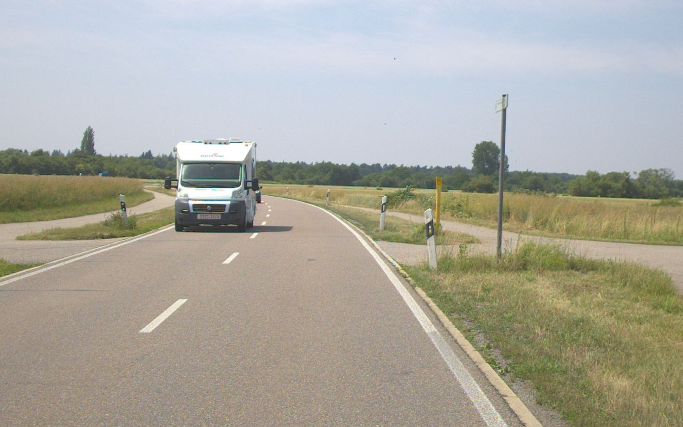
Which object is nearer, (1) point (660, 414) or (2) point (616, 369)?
(1) point (660, 414)

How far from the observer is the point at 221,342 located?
14.0 meters

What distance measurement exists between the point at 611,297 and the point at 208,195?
82.4ft

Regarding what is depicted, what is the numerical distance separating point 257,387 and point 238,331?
13.4 feet

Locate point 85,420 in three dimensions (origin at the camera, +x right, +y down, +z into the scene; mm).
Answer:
(-1624, 1300, 9561)

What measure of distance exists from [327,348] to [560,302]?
6.15 m

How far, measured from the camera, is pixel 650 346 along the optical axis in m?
14.2

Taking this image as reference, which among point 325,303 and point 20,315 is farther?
point 325,303

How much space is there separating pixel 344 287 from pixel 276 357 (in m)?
8.22

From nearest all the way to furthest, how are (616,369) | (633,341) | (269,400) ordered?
(269,400), (616,369), (633,341)

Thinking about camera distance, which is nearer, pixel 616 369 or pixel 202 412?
pixel 202 412

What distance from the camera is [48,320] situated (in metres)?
16.0

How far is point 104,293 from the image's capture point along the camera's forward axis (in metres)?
19.4

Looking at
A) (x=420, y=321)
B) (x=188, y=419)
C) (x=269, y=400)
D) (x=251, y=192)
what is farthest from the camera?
(x=251, y=192)

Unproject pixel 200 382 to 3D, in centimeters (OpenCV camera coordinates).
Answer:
(-106, 125, 1125)

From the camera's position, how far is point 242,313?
16.8m

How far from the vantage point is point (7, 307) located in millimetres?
17465

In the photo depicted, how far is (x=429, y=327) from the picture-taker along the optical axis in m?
15.4

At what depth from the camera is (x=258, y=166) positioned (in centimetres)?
4512

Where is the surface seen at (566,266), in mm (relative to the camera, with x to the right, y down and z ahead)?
(3869, 908, 25793)

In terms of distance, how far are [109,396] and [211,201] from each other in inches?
1326

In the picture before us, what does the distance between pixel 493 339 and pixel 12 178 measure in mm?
56709

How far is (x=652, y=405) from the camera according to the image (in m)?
10.0
